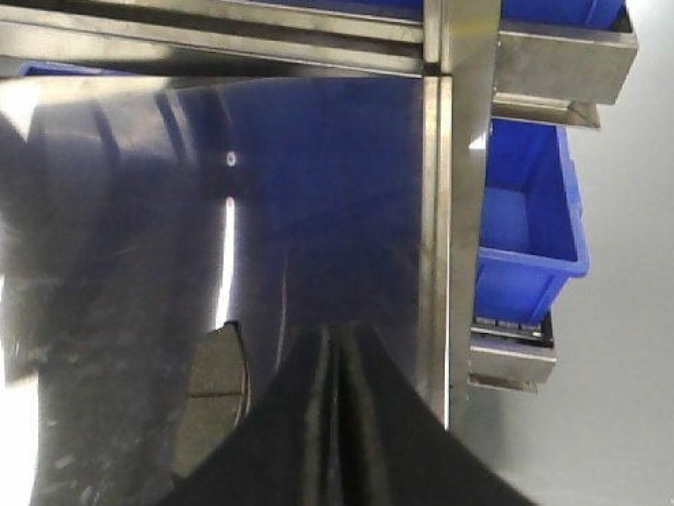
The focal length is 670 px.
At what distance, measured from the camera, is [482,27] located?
1.840ft

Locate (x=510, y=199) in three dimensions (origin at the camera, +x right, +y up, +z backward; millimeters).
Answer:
(358, 110, -1386)

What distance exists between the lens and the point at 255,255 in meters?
0.485

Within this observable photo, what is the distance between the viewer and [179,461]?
0.351 metres

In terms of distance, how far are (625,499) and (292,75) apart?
92.9 cm

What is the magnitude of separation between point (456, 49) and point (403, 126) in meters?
0.088

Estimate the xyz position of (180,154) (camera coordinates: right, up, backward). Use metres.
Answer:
(-0.132, 0.083, -0.565)

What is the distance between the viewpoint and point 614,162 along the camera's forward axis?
167.6 cm

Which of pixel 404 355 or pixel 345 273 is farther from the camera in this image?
pixel 345 273

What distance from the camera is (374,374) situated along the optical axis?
99mm

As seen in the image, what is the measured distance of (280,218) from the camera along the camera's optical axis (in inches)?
19.92

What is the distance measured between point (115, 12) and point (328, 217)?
0.340 m

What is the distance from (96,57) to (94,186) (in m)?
0.184

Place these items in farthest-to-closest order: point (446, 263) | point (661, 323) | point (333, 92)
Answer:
point (661, 323) > point (333, 92) > point (446, 263)

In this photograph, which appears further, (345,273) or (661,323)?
(661,323)

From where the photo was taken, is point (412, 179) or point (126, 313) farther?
point (412, 179)

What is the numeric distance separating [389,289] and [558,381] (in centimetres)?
95.9

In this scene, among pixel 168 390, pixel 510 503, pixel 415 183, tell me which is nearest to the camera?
pixel 510 503

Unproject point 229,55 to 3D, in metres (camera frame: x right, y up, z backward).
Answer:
(-0.103, 0.191, -0.639)

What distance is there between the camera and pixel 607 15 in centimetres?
64.2

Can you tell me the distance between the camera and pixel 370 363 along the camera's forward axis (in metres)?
0.103

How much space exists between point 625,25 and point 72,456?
591mm

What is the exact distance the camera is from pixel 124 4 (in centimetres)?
65.5
